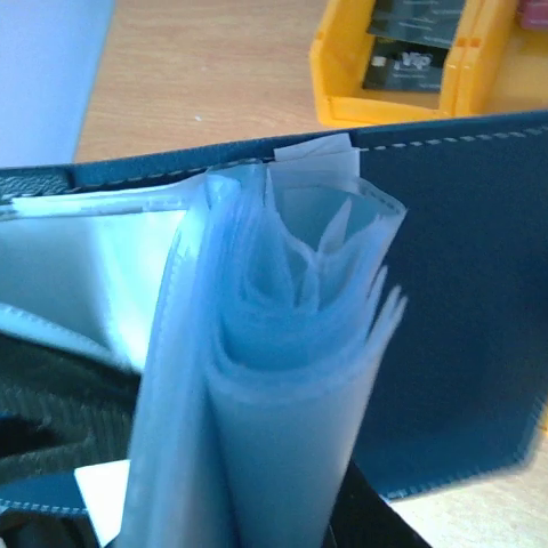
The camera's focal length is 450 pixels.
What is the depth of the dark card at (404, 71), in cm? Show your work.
Real size ~ 4.3 cm
Edge pixels: (401, 90), (409, 43)
Size in pixels = sqrt((409 - 401)**2 + (90 - 43)**2) = 48 px
Depth = focal length * real size / size in pixels = 450 * 4.3 / 48 = 40.3 cm
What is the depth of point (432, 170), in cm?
10.8
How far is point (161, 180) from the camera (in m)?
0.077
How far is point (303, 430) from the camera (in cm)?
6.2
